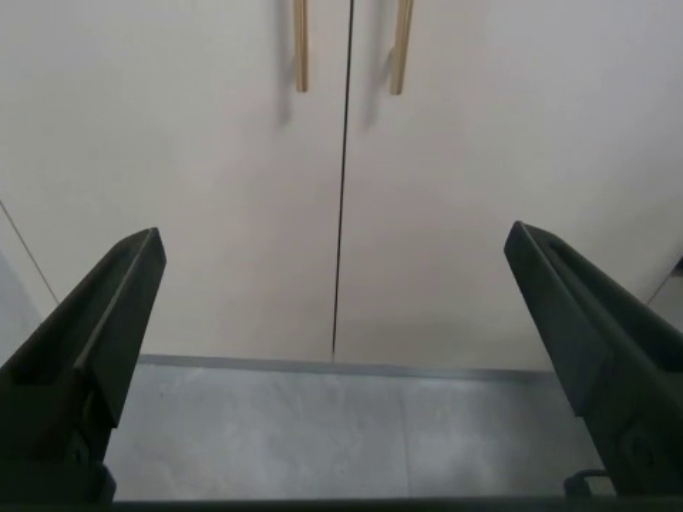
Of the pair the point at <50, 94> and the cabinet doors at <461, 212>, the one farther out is the cabinet doors at <461, 212>.
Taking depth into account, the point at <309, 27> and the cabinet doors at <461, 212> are 0.266 meters apart.
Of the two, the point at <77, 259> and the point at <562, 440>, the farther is the point at <562, 440>.
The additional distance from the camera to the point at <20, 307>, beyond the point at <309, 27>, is 0.215 meters.
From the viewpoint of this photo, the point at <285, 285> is 0.623 meters away.
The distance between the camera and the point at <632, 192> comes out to 0.525 meters.
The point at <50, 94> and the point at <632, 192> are 0.611 meters apart.
